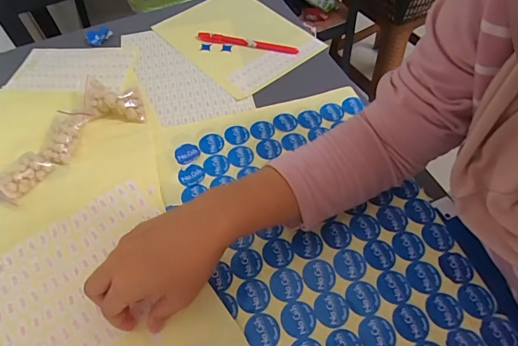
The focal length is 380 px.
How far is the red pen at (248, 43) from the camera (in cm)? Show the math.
Opposite edges: (197, 37), (298, 53)
True span parallel to the image plane ≈ 14.6 cm
Span in the image = √((298 - 197)² + (53 - 37)²) = 102 px
Depth = focal length × true span / span in the image = 380 × 14.6 / 102 = 54.4 cm
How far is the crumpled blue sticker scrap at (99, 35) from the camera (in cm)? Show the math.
Opposite edges: (85, 35), (112, 35)
True span parallel to the image plane ≈ 4.0 cm
Span in the image = 112 - 85 = 27 px
Depth = focal length × true span / span in the image = 380 × 4.0 / 27 = 56.3 cm
